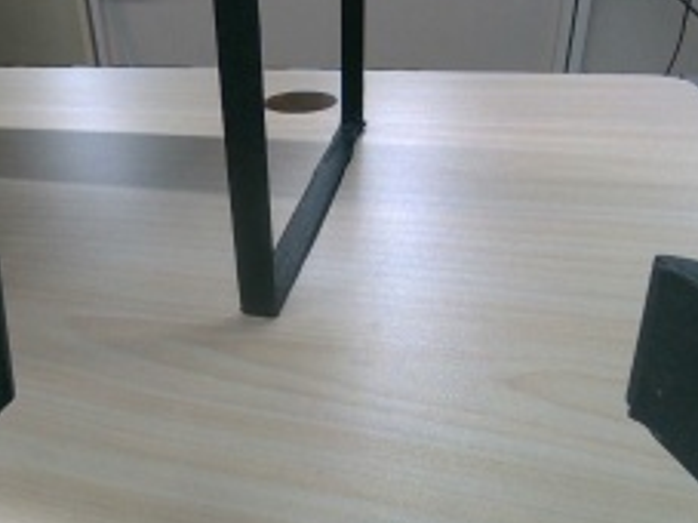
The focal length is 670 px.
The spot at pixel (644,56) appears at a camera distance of 142.7 cm.
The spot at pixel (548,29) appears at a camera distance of 143.0 cm.
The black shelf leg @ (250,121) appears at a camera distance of 24.5 cm.
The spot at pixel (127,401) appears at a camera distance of 23.3 cm.
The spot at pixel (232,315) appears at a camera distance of 28.1 cm.
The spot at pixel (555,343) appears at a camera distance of 27.3 cm.
